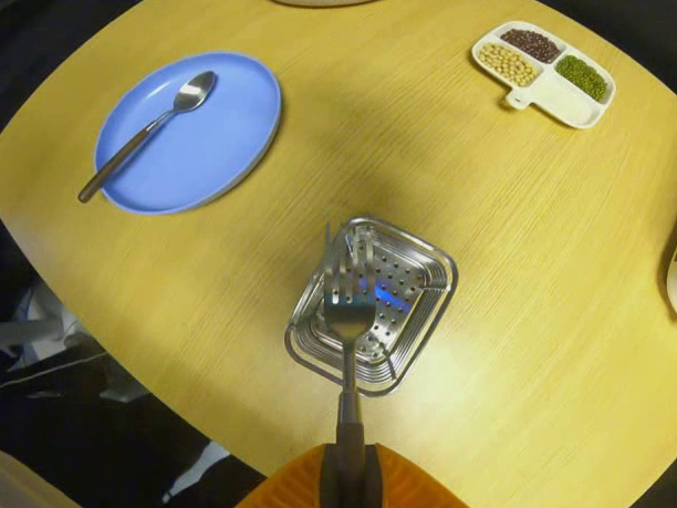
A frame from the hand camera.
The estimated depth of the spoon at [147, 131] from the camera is 31.6 cm.
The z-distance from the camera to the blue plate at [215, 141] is 32.6 cm.
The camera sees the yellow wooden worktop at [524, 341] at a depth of 28.0 cm.
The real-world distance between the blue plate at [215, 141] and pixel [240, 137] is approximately 2.7 cm.
